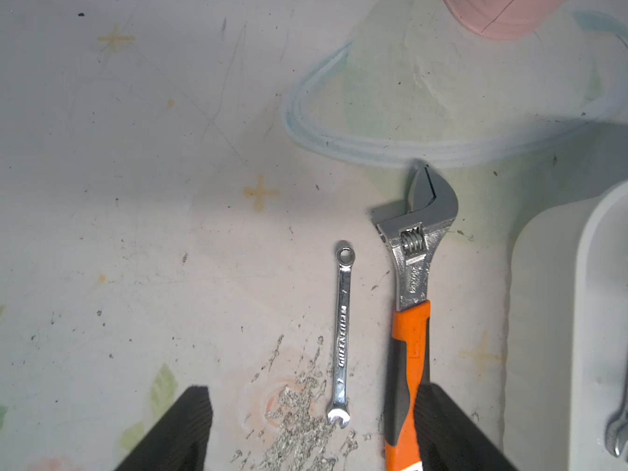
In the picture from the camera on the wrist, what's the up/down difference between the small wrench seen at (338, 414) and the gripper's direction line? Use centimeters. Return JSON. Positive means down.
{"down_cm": 12}
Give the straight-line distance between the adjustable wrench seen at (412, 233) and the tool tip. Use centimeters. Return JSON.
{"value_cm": 14}
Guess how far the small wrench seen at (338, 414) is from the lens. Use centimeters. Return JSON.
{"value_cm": 21}
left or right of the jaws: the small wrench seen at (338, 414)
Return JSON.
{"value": "right"}
